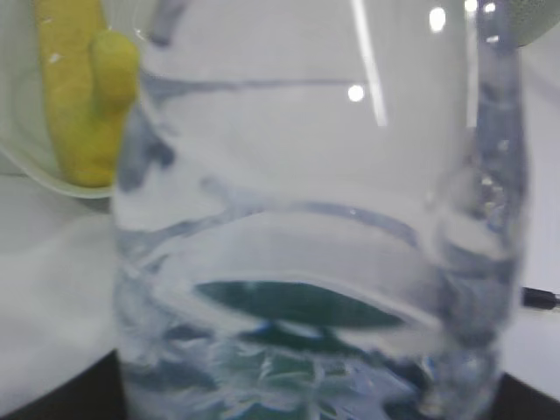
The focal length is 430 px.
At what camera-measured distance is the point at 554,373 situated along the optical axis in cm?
22.0

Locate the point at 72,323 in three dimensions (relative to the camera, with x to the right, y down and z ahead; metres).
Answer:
(-0.082, 0.050, 0.171)

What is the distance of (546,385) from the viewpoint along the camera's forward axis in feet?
0.700

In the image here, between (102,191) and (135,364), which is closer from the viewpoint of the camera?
(135,364)

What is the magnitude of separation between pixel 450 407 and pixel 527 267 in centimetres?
23.9

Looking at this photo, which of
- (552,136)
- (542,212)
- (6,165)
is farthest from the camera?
(552,136)

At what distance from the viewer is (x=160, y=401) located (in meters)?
0.069

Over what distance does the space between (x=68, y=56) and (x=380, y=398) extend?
0.665 feet

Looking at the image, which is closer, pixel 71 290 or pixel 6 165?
pixel 71 290

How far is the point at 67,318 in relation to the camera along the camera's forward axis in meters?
0.172

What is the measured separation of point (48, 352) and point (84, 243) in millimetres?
50

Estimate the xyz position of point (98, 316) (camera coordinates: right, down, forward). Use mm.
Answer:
(-74, 49, 175)

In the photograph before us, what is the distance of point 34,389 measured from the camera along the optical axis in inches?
6.01

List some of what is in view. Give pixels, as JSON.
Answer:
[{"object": "water bottle", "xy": [315, 219]}]

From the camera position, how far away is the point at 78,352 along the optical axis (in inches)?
6.48

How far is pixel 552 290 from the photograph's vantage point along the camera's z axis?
0.259 meters

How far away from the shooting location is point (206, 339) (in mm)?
101

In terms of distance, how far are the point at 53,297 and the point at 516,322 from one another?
8.99 inches
